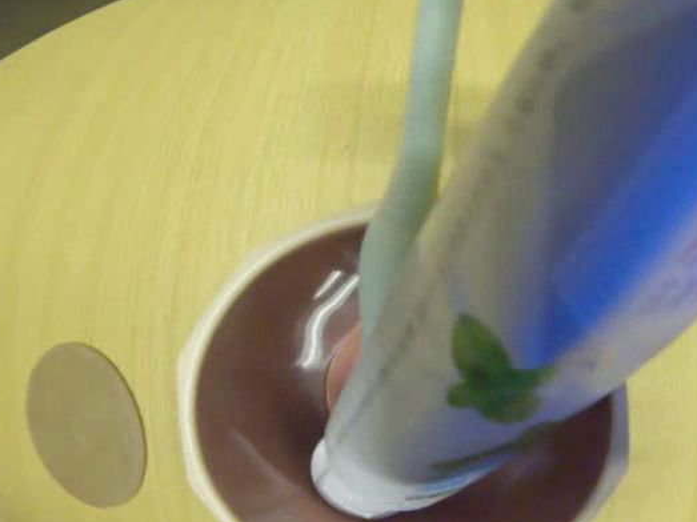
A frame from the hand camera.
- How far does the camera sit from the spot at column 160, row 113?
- About 208 millimetres.
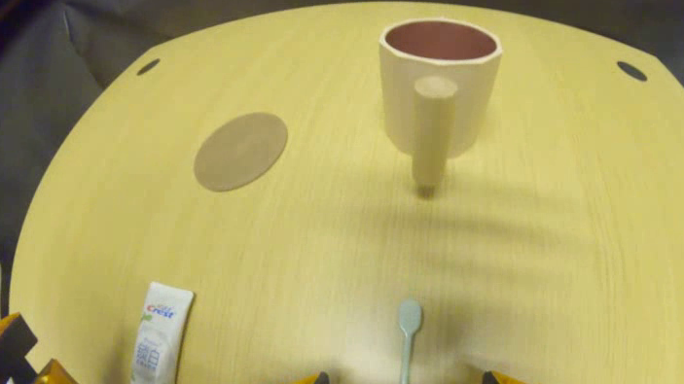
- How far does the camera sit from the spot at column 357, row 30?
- About 392 millimetres.
